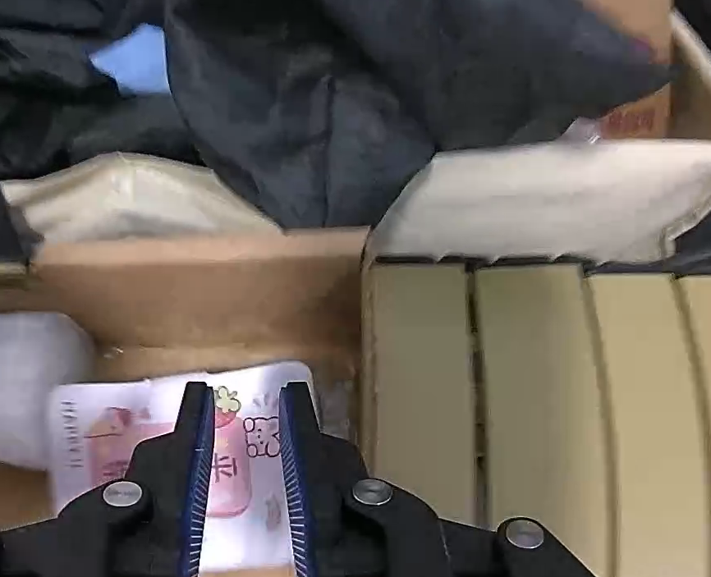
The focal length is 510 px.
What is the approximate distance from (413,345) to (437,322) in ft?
0.049

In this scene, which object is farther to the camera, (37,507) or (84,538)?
(37,507)

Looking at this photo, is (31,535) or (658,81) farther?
(658,81)

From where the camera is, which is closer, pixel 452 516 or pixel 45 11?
pixel 452 516

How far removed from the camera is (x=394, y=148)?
0.671 feet

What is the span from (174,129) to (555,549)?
357 mm

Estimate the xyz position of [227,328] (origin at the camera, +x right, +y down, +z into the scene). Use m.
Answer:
(-0.047, 0.015, 0.181)

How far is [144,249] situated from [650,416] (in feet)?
0.712

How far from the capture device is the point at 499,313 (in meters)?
0.218

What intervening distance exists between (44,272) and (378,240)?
14.5 cm

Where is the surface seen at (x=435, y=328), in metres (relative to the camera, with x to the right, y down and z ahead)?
(0.035, 0.017, 0.215)

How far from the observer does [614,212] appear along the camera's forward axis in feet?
0.805

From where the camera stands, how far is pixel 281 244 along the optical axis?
0.509ft

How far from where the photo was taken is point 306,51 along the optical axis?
0.191 metres

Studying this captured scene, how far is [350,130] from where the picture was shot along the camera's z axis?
20.2cm

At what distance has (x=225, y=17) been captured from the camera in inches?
7.29

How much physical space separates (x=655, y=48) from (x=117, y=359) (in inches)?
15.58

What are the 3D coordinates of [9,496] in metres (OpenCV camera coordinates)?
(-0.146, 0.096, 0.170)

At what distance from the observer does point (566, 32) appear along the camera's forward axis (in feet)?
0.490

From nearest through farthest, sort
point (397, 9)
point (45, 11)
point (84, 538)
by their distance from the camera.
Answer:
point (84, 538) → point (397, 9) → point (45, 11)

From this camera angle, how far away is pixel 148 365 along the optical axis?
0.200 meters

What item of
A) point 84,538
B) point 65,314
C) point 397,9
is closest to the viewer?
point 84,538
